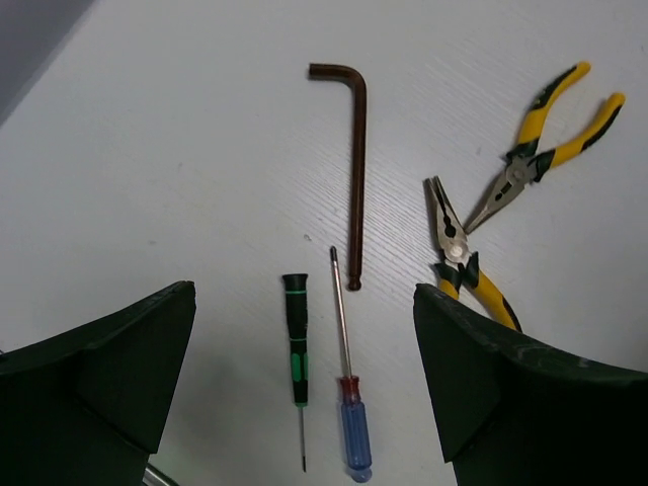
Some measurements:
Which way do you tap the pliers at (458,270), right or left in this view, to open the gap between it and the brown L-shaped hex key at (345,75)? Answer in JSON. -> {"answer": "right"}
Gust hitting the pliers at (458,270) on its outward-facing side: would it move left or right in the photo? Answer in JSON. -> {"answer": "left"}
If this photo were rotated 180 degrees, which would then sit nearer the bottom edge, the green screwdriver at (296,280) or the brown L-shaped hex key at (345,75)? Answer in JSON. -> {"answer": "the brown L-shaped hex key"}
